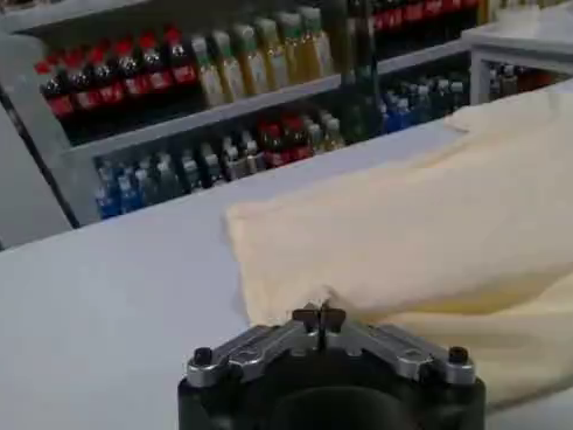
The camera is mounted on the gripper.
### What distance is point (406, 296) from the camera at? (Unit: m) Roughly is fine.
~0.28 metres

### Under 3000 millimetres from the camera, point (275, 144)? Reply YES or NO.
YES

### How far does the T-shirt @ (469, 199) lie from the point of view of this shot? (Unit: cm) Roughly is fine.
~37 centimetres

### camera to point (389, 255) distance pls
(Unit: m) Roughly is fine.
~0.33 metres

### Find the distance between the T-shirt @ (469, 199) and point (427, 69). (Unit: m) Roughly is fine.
~1.27 metres

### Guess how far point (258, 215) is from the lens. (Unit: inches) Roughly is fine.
~17 inches

